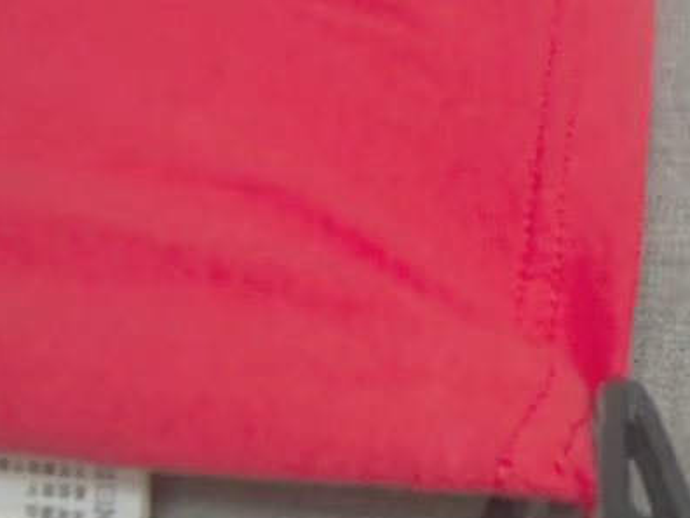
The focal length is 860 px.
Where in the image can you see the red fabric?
(579,457)

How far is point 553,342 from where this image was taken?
4.44 inches

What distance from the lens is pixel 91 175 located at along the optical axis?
0.471 ft

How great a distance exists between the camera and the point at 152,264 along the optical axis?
5.24 inches

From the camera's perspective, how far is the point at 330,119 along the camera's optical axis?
14.2cm

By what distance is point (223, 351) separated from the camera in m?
0.123

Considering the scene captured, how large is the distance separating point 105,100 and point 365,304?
5.8 cm

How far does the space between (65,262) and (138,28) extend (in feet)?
0.147

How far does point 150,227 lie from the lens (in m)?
0.136

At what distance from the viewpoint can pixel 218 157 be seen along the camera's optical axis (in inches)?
5.58

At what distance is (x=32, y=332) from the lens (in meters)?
0.128

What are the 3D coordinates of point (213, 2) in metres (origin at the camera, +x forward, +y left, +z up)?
(0.159, 0.021, 0.042)

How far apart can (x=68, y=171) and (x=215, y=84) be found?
0.026m

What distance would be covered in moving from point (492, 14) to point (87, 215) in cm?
7.0

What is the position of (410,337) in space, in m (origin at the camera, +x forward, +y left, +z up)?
(0.118, -0.009, -0.011)
